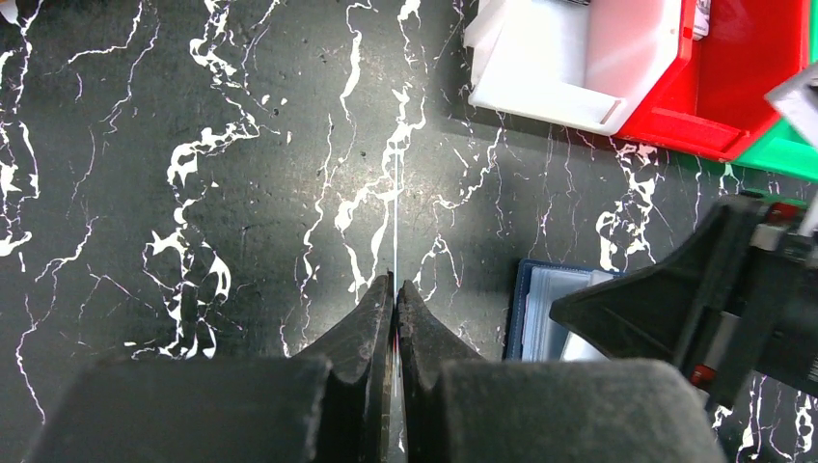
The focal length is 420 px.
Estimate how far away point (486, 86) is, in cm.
27.1
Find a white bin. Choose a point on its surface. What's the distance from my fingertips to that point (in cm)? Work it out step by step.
Where the fingertips would meet: at (394, 285), depth ≈ 14.9 cm
White bin: at (572, 62), depth ≈ 33.8 cm
Forward = object depth - fingertip depth = 33.8 - 14.9 = 18.9 cm
Right of the fingertips ≈ 14.2 cm
Down from the fingertips ≈ -15.9 cm
Distance = √(forward² + right² + down²) = √(18.9² + 14.2² + (-15.9)²) = 28.5 cm
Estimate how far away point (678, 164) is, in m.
0.370
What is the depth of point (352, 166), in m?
0.289
